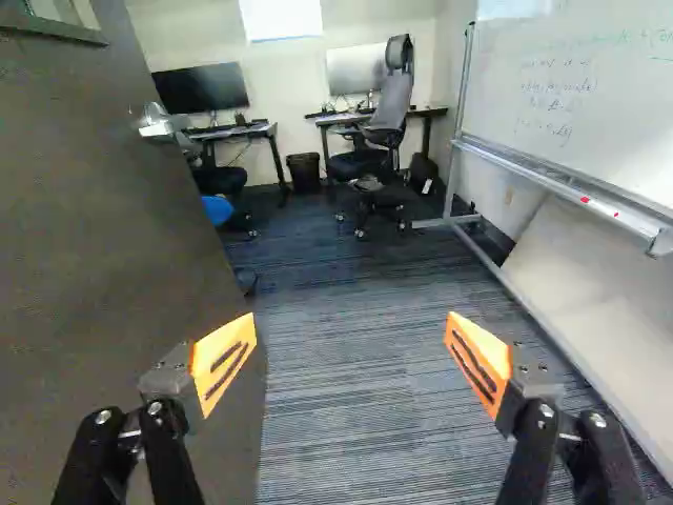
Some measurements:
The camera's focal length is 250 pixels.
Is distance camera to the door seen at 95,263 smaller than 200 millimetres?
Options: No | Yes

No

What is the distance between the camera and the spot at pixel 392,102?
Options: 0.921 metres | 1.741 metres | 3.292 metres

1.741 metres

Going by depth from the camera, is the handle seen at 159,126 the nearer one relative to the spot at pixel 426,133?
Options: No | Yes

Yes

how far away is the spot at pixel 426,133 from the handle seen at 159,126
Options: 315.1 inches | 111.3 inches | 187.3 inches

111.3 inches

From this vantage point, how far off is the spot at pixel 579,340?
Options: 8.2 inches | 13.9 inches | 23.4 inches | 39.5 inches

39.5 inches

